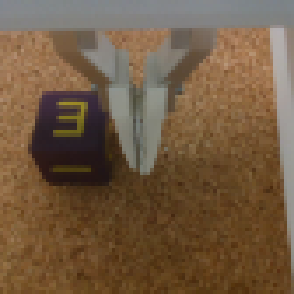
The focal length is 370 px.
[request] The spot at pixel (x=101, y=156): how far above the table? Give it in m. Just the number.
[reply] 0.027
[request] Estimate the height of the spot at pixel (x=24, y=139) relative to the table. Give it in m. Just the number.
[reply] 0.000
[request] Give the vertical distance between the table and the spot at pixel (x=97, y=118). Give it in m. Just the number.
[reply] 0.035
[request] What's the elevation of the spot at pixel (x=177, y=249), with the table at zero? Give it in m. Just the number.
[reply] 0.000
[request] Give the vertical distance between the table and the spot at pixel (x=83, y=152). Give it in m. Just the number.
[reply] 0.031
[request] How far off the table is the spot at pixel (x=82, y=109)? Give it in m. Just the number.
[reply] 0.035
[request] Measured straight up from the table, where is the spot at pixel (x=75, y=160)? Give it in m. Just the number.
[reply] 0.024
